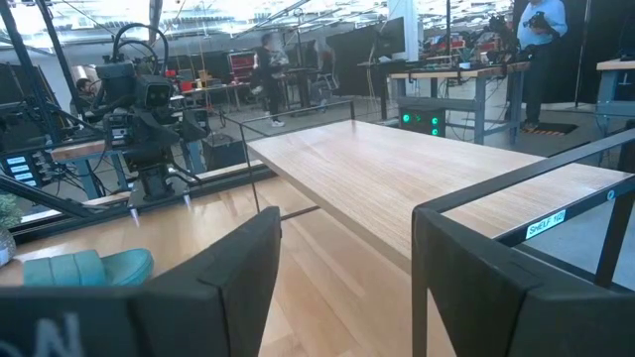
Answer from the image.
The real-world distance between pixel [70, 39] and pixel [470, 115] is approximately 13.3 ft.
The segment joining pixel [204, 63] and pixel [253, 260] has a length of 13.1 ft.
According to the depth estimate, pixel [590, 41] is 9.2 ft from the camera.
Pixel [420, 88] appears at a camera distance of 11.2 ft.
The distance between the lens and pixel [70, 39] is 10.4 ft.
